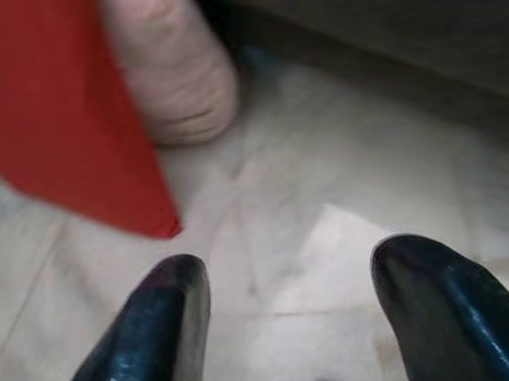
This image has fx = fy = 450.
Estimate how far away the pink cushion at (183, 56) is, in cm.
56.5
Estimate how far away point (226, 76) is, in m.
0.589
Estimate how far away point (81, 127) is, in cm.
48.9
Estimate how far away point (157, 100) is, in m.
0.555
